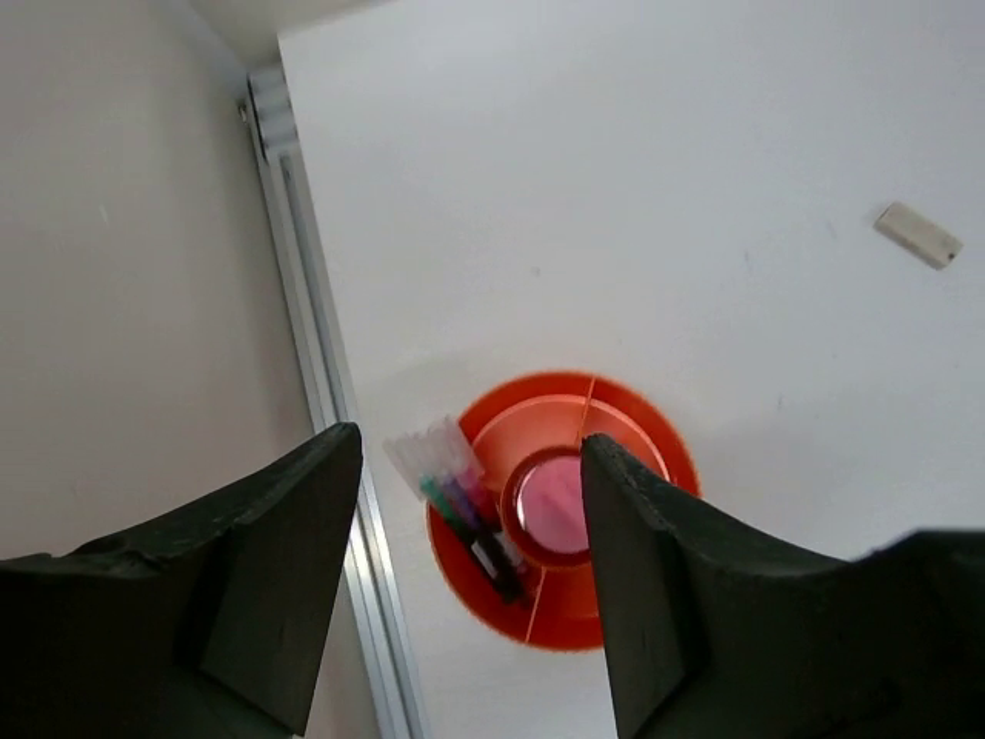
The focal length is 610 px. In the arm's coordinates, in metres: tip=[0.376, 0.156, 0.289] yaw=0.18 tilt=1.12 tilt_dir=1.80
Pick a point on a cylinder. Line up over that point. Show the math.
Cylinder: pixel (551, 501)
Going straight down, the gripper lands at: (513, 480)
Gap right in the picture ≈ 0.018 m
Gap up in the picture ≈ -0.009 m
Picture right, in the arm's axes = (cos(yaw), sin(yaw)) = (cos(0.18), sin(0.18)) = (0.984, 0.179)
Picture up, in the arm's axes = (-sin(yaw), cos(yaw)) = (-0.179, 0.984)
Move = gap right × picture right + gap up × picture up = 0.018 × (0.984, 0.179) + (-0.009) × (-0.179, 0.984) = (0.019, -0.006) m
New position = tip + move = (0.376, 0.156) + (0.019, -0.006) = (0.395, 0.150) m
Distance to move = √(0.019² + (-0.006)²) = 0.01992 m
Lined up already (within 0.02 m)? 0.01992 < 0.02, so yes
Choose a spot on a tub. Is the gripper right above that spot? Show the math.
Tub: pixel (573, 604)
Going straight down, the gripper lands at: (513, 480)
Gap right in the picture ≈ 0.027 m
Gap up in the picture ≈ -0.064 m
Picture right, in the arm's axes = (cos(yaw), sin(yaw)) = (cos(0.18), sin(0.18)) = (0.984, 0.179)
Picture up, in the arm's axes = (-sin(yaw), cos(yaw)) = (-0.179, 0.984)
Move = gap right × picture right + gap up × picture up = 0.027 × (0.984, 0.179) + (-0.064) × (-0.179, 0.984) = (0.038, -0.058) m
New position = tip + move = (0.376, 0.156) + (0.038, -0.058) = (0.414, 0.098) m
Distance to move = √(0.038² + (-0.058)²) = 0.069 m
Lined up (within 0.02 m)? 0.069 ≥ 0.02, so no
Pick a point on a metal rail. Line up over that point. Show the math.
Metal rail: pixel (323, 401)
Going straight down, the gripper lands at: (513, 480)
Gap right in the picture ≈ -0.163 m
Gap up in the picture ≈ 0.073 m
Picture right, in the arm's axes = (cos(yaw), sin(yaw)) = (cos(0.18), sin(0.18)) = (0.984, 0.179)
Picture up, in the arm's axes = (-sin(yaw), cos(yaw)) = (-0.179, 0.984)
Move = gap right × picture right + gap up × picture up = -0.163 × (0.984, 0.179) + 0.073 × (-0.179, 0.984) = (-0.173, 0.043) m
New position = tip + move = (0.376, 0.156) + (-0.173, 0.043) = (0.203, 0.199) m
Distance to move = √((-0.173)² + 0.043²) = 0.178 m
Lined up already (within 0.02 m)? 0.178 ≥ 0.02, so no
